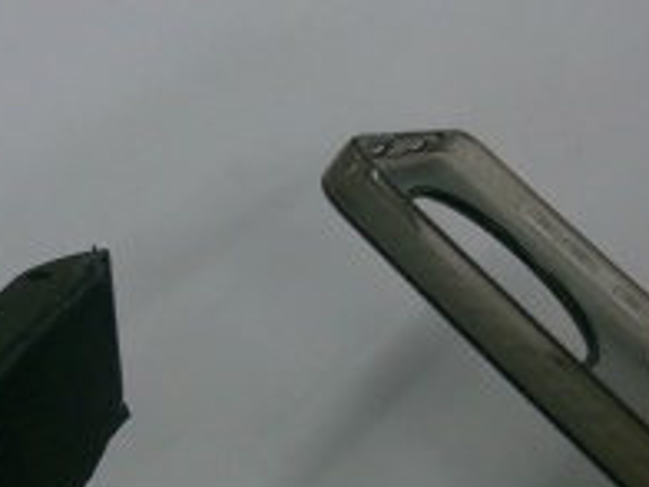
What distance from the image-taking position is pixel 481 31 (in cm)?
30.9

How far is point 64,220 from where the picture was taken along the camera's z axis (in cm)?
24.6

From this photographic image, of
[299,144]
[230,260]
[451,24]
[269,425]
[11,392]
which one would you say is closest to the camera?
[11,392]

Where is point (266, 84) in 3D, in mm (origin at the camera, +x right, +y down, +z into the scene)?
(-23, -63, 284)

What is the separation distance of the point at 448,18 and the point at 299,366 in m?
0.171

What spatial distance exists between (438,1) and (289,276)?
151 millimetres

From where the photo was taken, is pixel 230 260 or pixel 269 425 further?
pixel 230 260

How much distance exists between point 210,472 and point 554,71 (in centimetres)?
21.2

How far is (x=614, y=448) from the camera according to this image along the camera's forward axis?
0.328 ft

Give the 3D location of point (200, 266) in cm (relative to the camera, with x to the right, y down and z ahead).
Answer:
(-4.2, 0.8, 24.3)

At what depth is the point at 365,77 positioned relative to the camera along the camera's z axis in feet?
0.951

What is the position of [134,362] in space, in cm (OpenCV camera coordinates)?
(-5.9, 3.7, 22.4)

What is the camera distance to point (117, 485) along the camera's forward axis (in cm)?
20.6

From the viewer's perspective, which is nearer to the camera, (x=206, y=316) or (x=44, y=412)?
(x=44, y=412)

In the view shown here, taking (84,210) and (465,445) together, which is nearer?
(465,445)

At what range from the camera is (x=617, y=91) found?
0.300 meters

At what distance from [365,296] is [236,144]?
0.076m

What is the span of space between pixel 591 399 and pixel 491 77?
0.212m

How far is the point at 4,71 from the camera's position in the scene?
0.274m

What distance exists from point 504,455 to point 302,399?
65 mm

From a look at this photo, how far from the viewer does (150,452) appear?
211 millimetres

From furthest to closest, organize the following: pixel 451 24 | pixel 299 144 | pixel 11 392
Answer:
pixel 451 24 > pixel 299 144 > pixel 11 392

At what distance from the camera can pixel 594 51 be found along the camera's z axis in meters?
0.310
